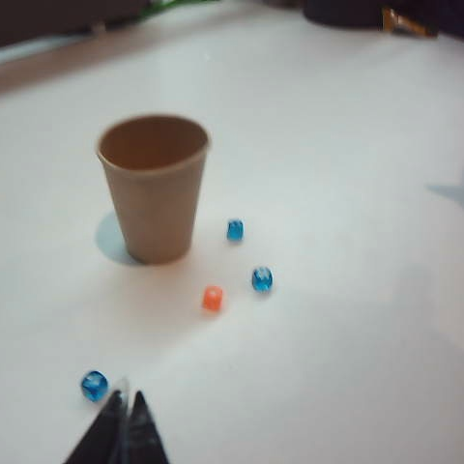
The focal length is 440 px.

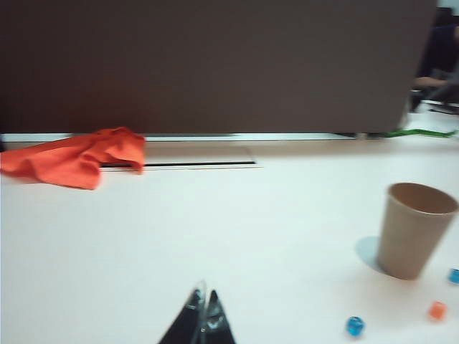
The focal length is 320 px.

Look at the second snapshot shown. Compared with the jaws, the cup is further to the right in the image.
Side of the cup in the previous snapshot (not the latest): left.
